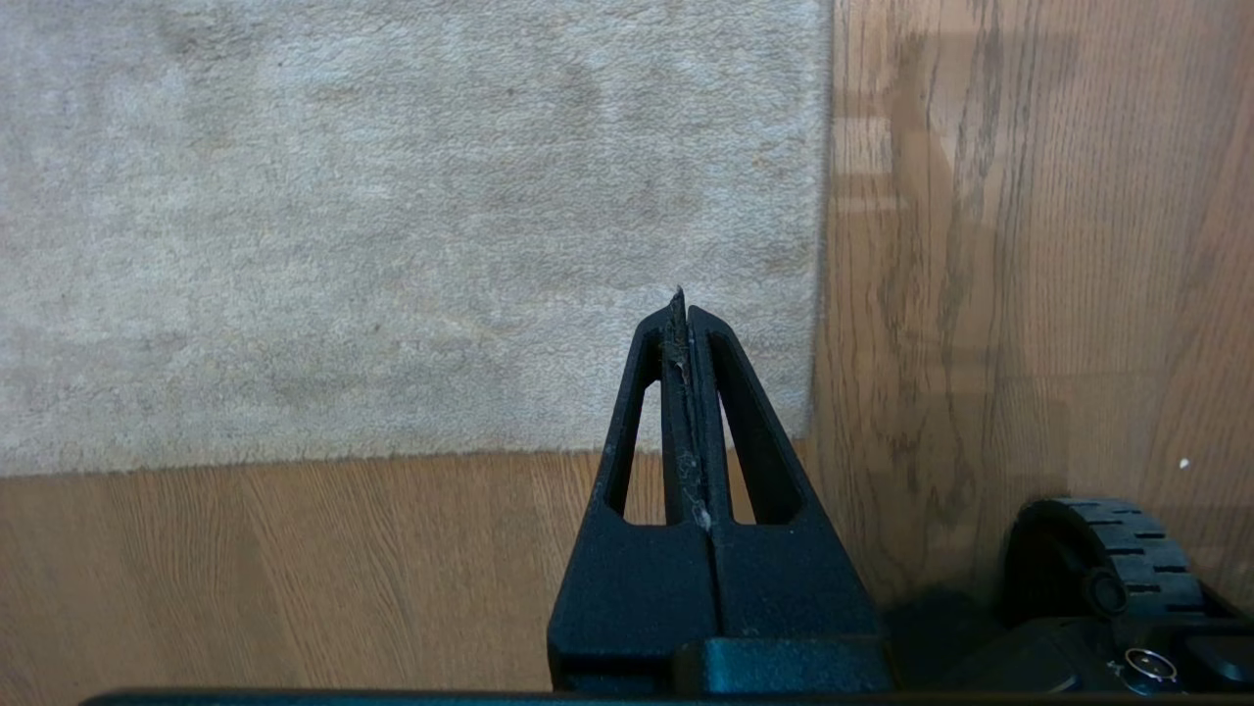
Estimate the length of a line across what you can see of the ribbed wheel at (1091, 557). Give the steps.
Real size ≈ 13.2 cm
Edge pixels: (1006, 562), (1183, 552)
Size in pixels = sqrt((1183 - 1006)^2 + (562 - 552)^2) = 177 px
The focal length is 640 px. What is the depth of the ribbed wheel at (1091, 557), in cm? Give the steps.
Distance = focal length * real size / size in pixels = 640 * 13.2 / 177 = 47.7 cm
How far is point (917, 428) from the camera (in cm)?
52.2
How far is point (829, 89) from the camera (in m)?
0.44
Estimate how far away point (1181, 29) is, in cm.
42.5
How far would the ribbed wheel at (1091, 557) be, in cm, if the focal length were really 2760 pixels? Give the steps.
Distance = focal length * real size / size in pixels = 2760 * 13.2 / 177 = 205.8 cm
